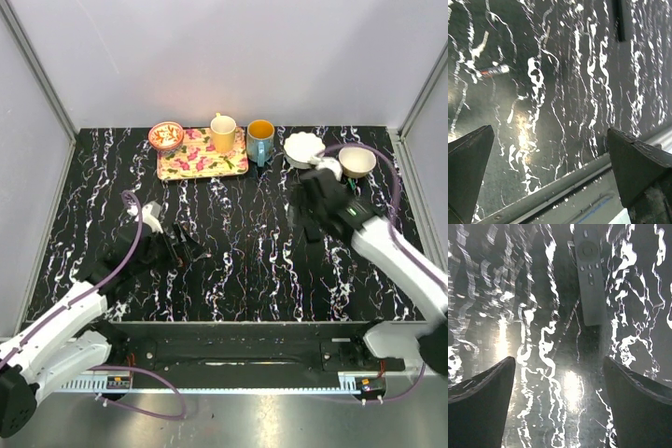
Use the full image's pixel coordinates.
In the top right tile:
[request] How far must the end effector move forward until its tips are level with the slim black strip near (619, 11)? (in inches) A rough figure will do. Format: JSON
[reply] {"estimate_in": 13}
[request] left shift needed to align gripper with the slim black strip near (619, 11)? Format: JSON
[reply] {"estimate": false}
